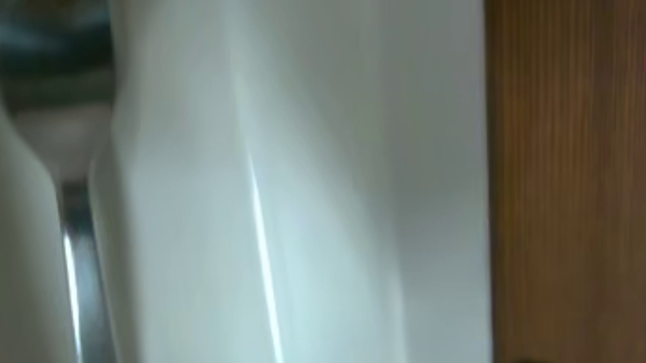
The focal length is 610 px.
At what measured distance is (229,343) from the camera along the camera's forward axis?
16.1 centimetres

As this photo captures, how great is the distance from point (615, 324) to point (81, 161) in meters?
0.19

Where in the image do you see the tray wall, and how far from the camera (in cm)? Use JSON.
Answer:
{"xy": [326, 206], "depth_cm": 13.7}

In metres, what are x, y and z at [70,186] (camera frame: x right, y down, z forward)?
(-0.056, 0.001, 0.127)

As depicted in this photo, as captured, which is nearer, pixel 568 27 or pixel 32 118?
pixel 32 118

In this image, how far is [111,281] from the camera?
0.460ft

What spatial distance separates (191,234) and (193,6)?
5.5 cm

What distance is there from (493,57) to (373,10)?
0.08 metres

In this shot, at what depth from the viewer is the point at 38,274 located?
0.433 ft

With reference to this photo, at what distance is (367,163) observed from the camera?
11.9 centimetres

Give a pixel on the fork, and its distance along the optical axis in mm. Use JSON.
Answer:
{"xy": [51, 55], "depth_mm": 116}

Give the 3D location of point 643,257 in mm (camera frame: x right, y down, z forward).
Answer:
(105, 25, 222)

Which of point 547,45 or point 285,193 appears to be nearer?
point 285,193

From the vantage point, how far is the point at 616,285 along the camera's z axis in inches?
8.67

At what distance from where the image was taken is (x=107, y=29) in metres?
0.12

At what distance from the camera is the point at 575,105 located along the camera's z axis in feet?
0.63

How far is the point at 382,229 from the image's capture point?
0.12 meters

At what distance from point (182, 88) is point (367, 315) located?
0.07 m

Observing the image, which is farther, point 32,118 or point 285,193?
point 285,193
